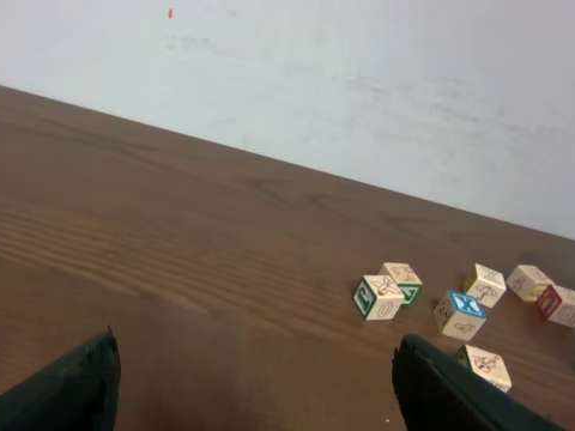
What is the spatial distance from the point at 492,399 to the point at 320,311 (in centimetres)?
29.6

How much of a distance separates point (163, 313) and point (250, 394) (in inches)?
3.68

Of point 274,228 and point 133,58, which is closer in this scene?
point 274,228

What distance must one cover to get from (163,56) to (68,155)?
193mm

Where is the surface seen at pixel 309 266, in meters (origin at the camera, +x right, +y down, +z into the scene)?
(0.022, 0.053, 0.405)

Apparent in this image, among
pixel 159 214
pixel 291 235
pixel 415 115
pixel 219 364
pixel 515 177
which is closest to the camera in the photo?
pixel 219 364

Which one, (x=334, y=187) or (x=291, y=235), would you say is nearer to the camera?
(x=291, y=235)

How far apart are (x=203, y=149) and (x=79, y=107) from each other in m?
0.207

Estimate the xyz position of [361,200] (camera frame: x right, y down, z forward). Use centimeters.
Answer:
(10.4, -2.1, 56.9)

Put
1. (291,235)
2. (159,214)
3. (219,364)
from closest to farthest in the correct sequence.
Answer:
(219,364)
(159,214)
(291,235)

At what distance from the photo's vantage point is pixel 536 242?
0.612 meters

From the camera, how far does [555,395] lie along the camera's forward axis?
13.89 inches

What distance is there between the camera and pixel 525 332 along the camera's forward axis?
0.417 meters

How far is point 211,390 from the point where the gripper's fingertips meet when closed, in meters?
0.190

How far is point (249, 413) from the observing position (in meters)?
0.255

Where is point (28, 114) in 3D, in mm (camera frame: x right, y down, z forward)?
(-360, -141, 511)

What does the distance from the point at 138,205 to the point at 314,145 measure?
0.944 ft

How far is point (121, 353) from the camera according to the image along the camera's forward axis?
0.858 feet

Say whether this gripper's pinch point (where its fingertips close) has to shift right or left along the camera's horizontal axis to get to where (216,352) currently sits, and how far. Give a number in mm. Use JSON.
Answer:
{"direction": "left", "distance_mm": 45}

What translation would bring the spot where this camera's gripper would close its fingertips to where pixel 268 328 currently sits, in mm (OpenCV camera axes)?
(-8, 60, 226)

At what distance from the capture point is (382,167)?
0.605m

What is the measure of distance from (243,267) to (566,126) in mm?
500

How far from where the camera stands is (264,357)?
0.971 ft

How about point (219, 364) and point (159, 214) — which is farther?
point (159, 214)

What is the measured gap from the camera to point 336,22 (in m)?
0.509

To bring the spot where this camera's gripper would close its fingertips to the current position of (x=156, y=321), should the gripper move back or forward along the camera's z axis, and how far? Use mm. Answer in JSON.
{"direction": "forward", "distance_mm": 198}

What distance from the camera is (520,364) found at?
372 mm
